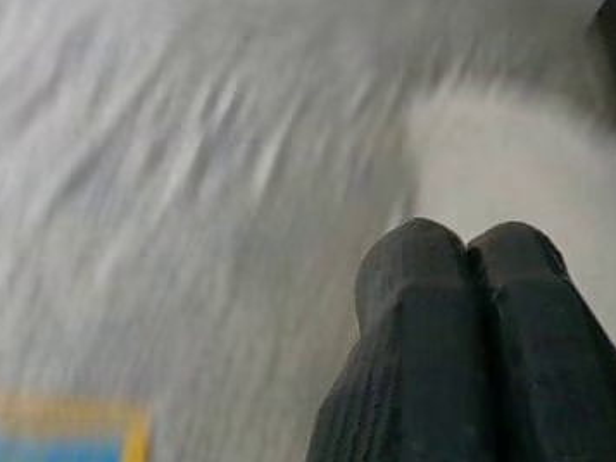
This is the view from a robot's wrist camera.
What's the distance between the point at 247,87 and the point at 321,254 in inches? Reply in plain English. A string stretched from the point at 247,87 to the point at 321,254 would measure 9.5 in.
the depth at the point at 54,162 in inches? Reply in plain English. Relative to the camera, the point at 54,162 sits at a depth of 23.7 in.
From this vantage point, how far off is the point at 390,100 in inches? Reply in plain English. Along the camera's viewing axis, the point at 390,100 is 34.9 in out.
